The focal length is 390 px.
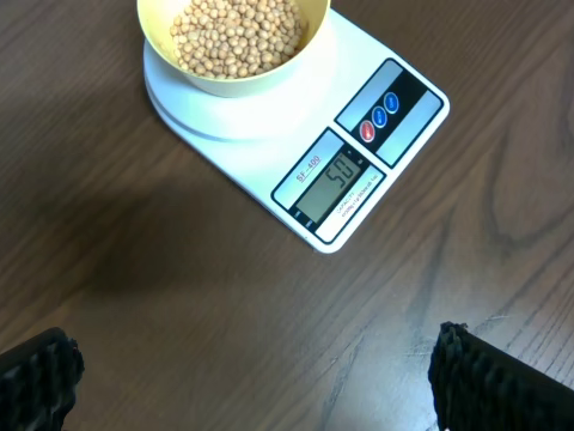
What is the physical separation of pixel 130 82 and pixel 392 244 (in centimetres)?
24.5

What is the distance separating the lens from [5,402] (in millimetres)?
69

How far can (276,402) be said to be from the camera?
266mm

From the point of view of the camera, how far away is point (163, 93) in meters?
0.271

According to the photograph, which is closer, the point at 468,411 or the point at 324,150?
the point at 468,411

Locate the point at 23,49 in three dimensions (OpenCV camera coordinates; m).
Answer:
(-0.228, -0.143, 0.316)

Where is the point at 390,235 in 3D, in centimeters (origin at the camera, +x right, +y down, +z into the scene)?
(7.5, 1.4, 29.1)

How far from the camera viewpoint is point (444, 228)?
0.964 feet

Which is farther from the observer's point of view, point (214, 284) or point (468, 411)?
point (214, 284)

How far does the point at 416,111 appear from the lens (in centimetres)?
29.4

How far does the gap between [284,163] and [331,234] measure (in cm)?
6.0

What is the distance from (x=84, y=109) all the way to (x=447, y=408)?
12.67 inches

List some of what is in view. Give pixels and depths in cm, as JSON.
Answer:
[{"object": "display", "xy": [334, 186], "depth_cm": 28.0}]

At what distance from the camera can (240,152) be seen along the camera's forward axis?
0.276 m

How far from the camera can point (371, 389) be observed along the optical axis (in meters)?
0.270

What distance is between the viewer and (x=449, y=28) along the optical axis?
12.89 inches

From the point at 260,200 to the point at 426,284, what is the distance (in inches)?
5.23

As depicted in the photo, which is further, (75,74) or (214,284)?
(75,74)
